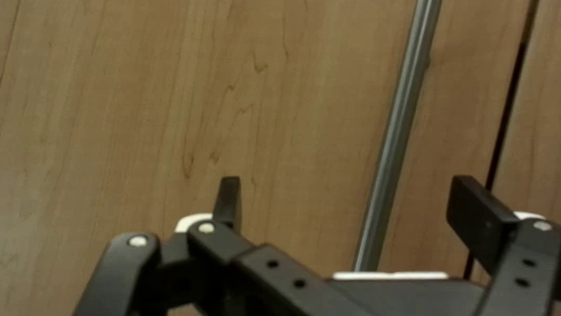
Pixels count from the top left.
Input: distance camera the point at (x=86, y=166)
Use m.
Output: About 0.297 m from the camera.
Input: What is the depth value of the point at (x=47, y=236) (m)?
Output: Close to 0.308 m.
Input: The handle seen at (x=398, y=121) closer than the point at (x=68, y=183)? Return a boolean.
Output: True
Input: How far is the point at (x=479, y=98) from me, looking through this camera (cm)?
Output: Depth: 19.2 cm.
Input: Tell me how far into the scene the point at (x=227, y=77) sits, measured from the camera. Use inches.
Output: Somewhere near 9.9 in.
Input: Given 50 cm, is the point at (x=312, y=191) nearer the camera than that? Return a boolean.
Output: True
